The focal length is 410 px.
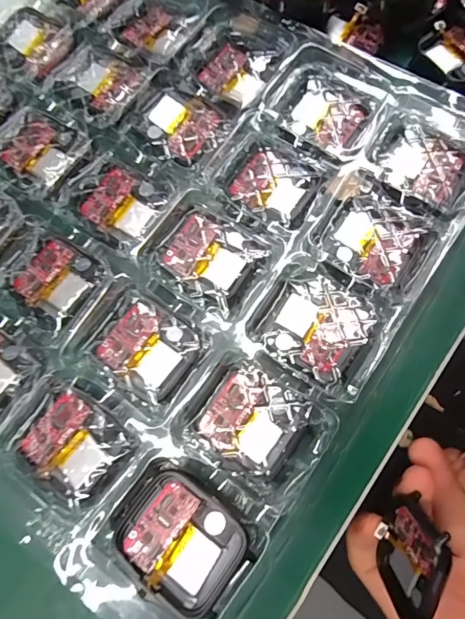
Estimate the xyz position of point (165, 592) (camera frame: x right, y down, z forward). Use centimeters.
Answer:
(-2.3, 10.0, 14.4)

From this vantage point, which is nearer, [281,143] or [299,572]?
[299,572]

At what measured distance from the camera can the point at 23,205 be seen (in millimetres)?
196

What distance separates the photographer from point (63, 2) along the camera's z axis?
0.24 m

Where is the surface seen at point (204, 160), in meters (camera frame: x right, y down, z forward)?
(-0.013, -0.073, 0.200)

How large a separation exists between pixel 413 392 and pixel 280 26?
195 millimetres

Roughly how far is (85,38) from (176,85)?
0.06 m

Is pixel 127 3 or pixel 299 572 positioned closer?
pixel 299 572

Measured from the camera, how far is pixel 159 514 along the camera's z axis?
0.503ft

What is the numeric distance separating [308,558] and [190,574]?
4.9 centimetres

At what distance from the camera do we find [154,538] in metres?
0.15

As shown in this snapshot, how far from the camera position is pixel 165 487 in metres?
0.16

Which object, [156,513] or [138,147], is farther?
[138,147]

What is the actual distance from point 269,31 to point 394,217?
12.0 centimetres

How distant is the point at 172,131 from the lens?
0.21 m

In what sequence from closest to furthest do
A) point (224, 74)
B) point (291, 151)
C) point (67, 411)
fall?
1. point (67, 411)
2. point (291, 151)
3. point (224, 74)

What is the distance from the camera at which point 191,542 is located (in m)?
0.15

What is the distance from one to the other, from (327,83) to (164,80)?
0.08 m

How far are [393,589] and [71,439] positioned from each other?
0.15 m

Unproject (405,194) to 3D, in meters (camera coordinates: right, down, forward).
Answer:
(0.080, -0.053, 0.189)

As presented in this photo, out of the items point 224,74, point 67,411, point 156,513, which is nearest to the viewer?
point 156,513

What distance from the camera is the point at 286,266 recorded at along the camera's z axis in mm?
182

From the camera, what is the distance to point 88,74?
0.721ft
